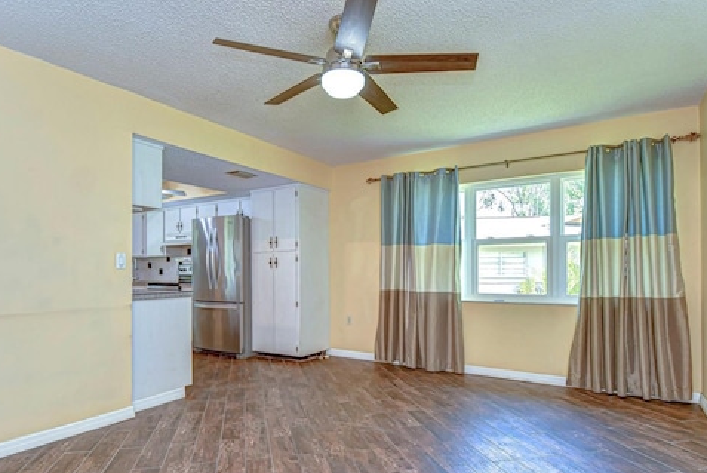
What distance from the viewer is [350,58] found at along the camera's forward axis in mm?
2087

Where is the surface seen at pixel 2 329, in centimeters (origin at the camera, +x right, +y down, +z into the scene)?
(-209, 56, 235)

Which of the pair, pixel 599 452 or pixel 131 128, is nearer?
pixel 599 452

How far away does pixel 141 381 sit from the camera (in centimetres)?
315

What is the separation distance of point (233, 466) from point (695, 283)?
3845 millimetres

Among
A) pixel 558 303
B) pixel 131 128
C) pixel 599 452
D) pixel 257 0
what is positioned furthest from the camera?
pixel 558 303

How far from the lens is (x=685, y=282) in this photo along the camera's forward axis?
357 cm

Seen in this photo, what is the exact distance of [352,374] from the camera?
14.3ft

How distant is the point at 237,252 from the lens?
17.1ft

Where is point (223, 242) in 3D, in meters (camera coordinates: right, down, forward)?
(-1.70, 0.09, 5.31)

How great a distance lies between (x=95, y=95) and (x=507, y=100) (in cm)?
308

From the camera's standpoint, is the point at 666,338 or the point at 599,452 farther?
the point at 666,338

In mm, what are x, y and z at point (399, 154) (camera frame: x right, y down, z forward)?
(530, -948, 5009)

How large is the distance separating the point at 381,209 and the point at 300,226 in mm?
1005

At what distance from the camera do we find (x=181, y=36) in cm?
241

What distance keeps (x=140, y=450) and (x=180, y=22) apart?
8.19 feet

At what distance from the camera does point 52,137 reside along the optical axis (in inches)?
105

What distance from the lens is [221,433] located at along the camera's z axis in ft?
8.91

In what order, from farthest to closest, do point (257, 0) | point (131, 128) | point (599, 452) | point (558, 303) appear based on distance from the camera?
point (558, 303) > point (131, 128) > point (599, 452) > point (257, 0)

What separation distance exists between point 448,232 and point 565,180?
122 centimetres

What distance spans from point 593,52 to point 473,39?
817 mm

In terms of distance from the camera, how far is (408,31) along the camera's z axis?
7.91 ft

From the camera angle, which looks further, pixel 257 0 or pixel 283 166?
pixel 283 166
